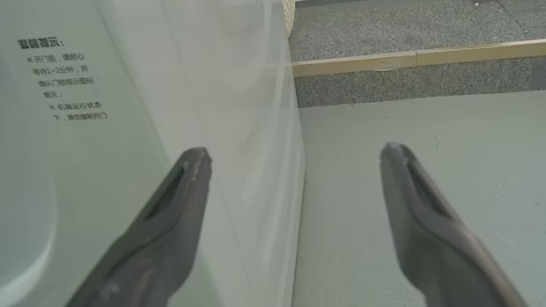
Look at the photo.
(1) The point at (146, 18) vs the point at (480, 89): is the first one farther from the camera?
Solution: nope
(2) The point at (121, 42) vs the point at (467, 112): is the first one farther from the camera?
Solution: nope
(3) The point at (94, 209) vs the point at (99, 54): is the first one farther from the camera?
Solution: yep
